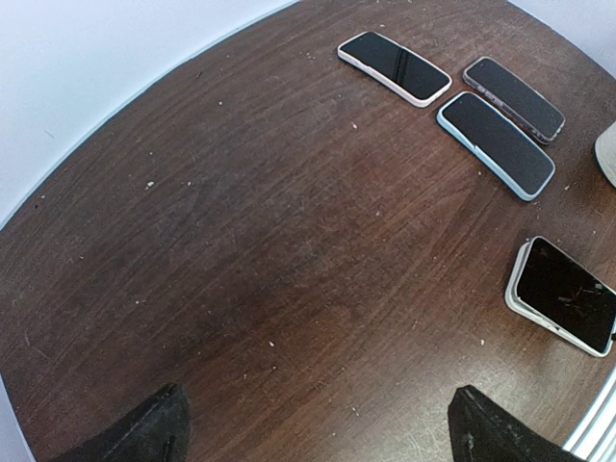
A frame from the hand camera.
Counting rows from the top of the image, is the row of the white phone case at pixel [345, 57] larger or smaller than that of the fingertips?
Smaller
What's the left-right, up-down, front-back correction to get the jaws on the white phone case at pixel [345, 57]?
Right 1.3 inches, up 6.0 inches and forward 15.4 inches
